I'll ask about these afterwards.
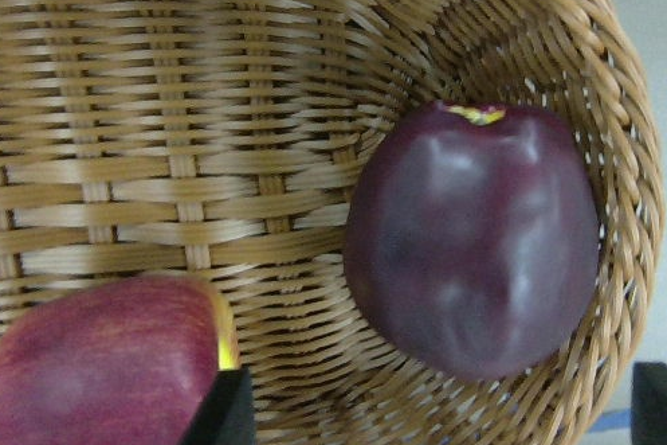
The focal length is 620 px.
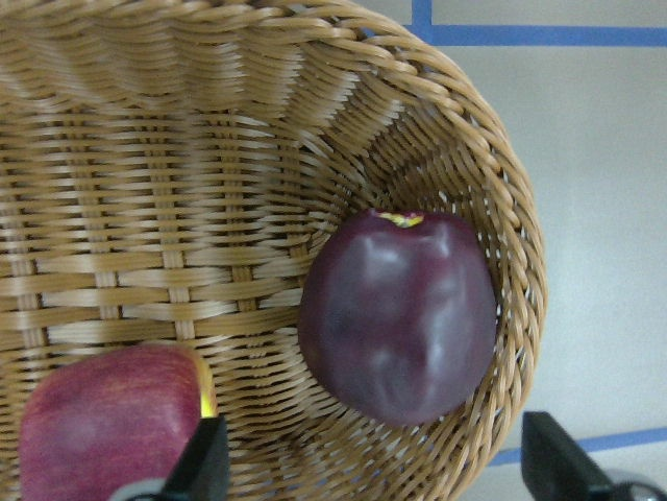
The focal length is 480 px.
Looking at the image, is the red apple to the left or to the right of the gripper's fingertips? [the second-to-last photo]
Left.
